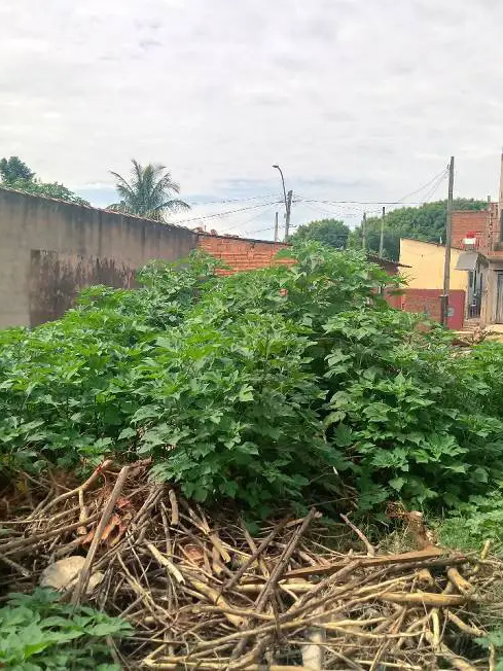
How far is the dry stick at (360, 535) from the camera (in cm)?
368.2
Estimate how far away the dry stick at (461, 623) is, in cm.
293.8
